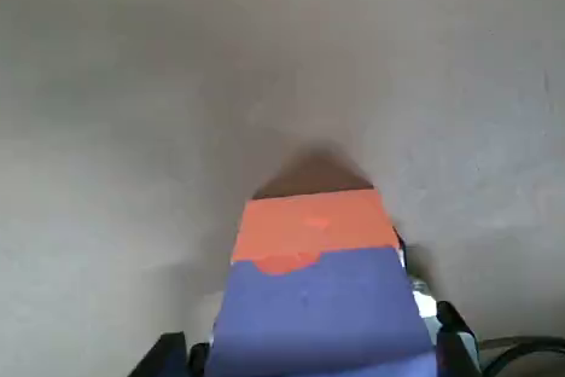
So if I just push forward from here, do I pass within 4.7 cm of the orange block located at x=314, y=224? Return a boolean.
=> true
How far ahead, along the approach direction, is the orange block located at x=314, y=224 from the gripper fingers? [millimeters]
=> 39
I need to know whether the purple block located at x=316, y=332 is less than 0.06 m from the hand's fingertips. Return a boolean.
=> true
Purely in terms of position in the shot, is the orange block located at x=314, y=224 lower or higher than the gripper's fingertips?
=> higher
